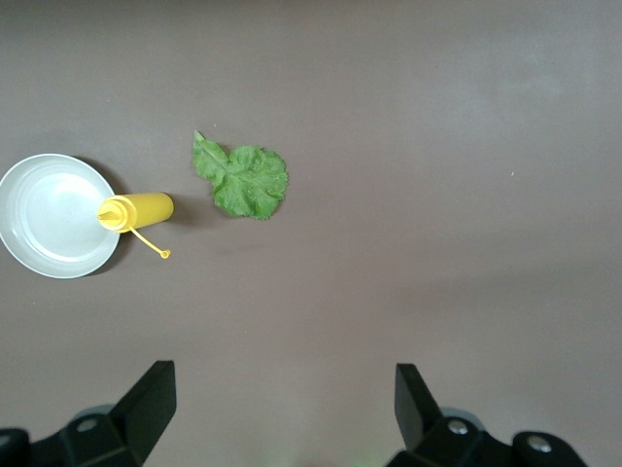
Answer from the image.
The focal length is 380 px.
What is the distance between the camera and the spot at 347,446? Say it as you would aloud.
Sixty-eight centimetres.
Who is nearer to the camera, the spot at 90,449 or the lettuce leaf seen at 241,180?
The spot at 90,449.
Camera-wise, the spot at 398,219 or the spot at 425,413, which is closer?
The spot at 425,413.
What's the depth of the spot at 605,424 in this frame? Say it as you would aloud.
Sixty-seven centimetres.
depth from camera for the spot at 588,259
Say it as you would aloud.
Sixty-three centimetres.
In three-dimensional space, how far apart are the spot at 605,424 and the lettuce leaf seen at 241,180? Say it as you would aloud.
Seventy-seven centimetres.
